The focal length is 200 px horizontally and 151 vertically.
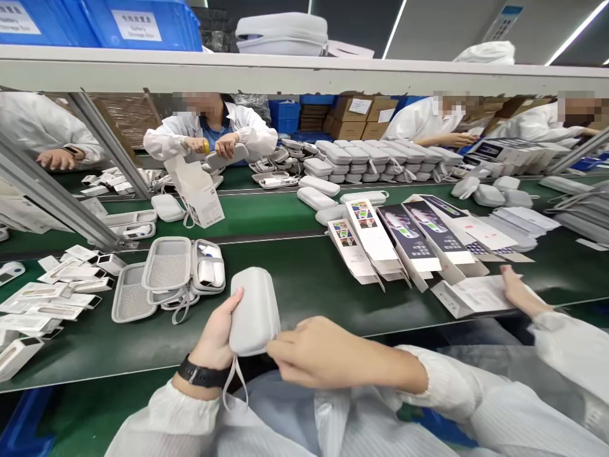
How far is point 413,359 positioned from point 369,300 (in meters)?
0.244

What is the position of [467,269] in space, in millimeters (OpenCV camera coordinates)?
(411, 140, 572)

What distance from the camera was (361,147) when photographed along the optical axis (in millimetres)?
971

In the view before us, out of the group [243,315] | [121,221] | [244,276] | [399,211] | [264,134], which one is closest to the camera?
[243,315]

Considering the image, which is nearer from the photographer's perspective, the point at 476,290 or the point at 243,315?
the point at 243,315

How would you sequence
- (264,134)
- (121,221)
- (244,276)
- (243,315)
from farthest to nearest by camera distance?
(264,134)
(121,221)
(244,276)
(243,315)

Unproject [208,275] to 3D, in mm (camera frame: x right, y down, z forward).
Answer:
(-213, 137, 408)

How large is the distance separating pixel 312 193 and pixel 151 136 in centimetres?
69.2

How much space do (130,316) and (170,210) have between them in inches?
16.81

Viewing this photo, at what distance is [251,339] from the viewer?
271 mm

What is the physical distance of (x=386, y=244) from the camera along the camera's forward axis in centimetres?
44.5

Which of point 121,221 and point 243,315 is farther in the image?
point 121,221

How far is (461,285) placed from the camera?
20.58 inches

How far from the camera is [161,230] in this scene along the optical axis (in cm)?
60.5

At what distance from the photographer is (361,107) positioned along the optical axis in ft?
8.940

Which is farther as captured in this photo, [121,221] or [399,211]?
[121,221]

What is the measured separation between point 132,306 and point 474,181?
4.322 ft

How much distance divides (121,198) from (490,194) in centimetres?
152.2

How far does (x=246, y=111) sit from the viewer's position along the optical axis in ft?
2.796

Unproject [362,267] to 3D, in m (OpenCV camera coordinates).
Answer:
(0.130, 0.118, 0.480)

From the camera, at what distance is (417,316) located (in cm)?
53.0

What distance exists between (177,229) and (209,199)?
19.8 centimetres

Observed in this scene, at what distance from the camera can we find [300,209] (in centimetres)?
78.7
